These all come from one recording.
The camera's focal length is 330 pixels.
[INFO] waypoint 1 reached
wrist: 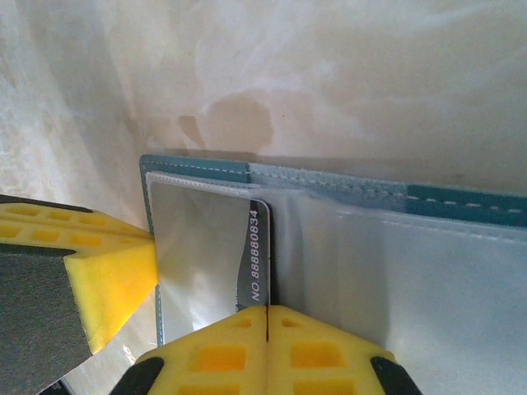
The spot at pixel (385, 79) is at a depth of 6.4 centimetres.
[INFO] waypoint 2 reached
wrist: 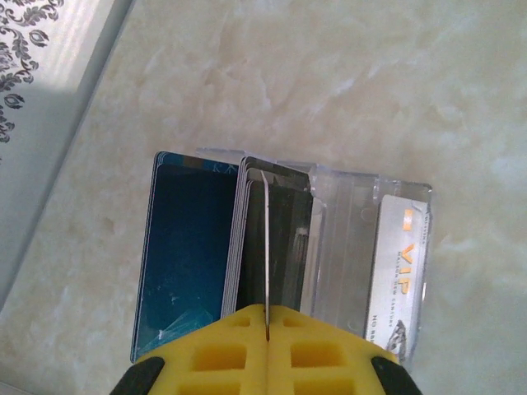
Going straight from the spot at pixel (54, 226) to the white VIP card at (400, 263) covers 31.6 centimetres.
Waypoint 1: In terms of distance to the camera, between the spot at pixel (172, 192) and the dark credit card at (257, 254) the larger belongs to the spot at pixel (172, 192).
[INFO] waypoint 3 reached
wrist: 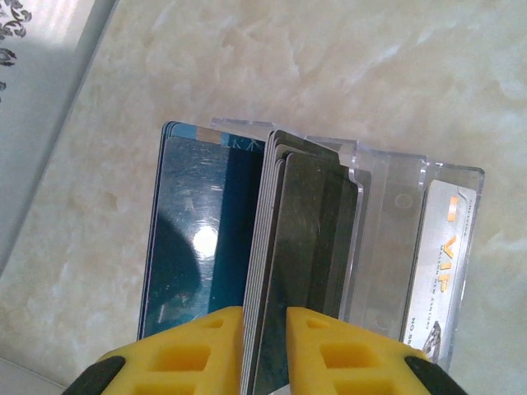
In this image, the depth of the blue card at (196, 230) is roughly 10.2 centimetres.
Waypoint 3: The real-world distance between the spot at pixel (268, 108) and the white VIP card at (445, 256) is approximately 13.5 centimetres.
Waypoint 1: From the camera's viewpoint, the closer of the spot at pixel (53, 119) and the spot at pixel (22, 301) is the spot at pixel (22, 301).
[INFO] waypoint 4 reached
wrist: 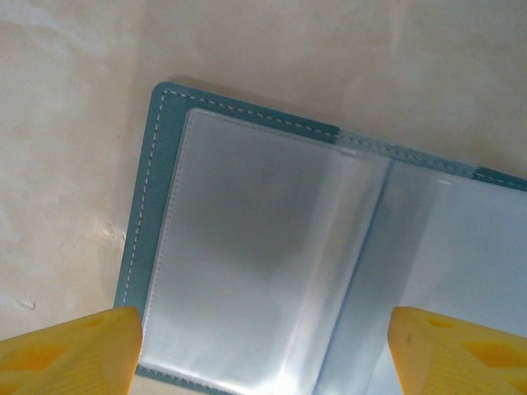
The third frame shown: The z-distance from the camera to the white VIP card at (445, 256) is 13.2 centimetres.
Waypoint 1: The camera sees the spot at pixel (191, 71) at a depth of 10.0 centimetres.
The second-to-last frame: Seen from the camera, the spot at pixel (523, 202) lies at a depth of 15.8 centimetres.
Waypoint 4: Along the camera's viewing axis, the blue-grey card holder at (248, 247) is 10.6 centimetres out.
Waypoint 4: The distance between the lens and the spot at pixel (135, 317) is 9.1 centimetres.
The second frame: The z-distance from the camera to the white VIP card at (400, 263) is 15.7 centimetres.
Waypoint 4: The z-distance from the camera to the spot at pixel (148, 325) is 11.5 centimetres.
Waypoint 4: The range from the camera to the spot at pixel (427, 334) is 7.4 centimetres.
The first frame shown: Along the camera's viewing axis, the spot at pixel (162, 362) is 6.2 centimetres out.
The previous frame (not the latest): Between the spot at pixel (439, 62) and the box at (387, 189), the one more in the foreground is the box at (387, 189).
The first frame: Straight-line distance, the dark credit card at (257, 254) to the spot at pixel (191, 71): 6.0 centimetres.
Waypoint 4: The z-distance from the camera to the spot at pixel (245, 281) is 10.8 centimetres.
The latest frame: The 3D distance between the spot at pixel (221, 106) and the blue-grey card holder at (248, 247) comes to 4.7 centimetres.
